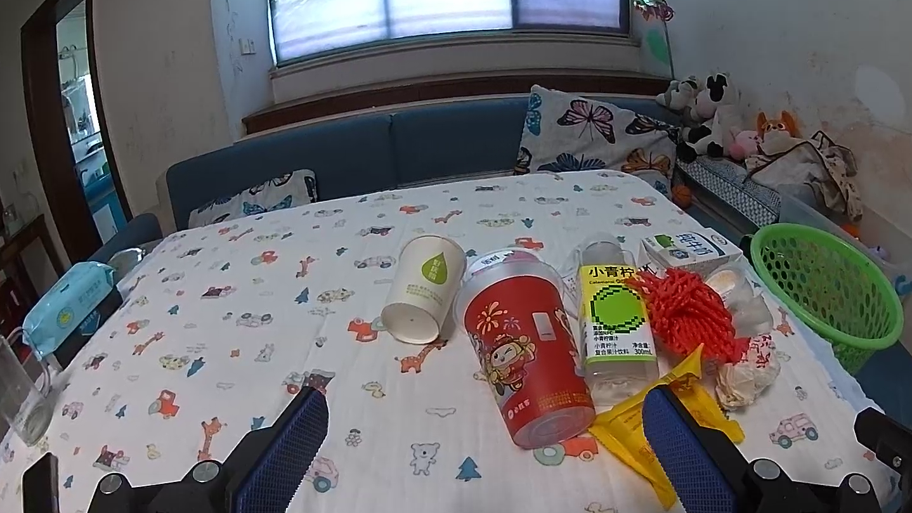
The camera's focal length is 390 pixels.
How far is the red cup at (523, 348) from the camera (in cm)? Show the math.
Real size ≈ 6.6 cm
Endpoints: (481, 367), (571, 328)
Size in the image = √((571 - 481)² + (367 - 328)²) = 98 px
Distance = focal length × real size / size in the image = 390 × 6.6 / 98 = 26.3 cm
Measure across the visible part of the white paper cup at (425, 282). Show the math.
Real size ≈ 10.3 cm
Endpoints: (407, 343), (440, 236)
Size in the image = √((440 - 407)² + (343 - 236)²) = 112 px
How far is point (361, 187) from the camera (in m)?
1.388
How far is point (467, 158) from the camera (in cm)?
137.4
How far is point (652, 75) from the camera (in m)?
1.706
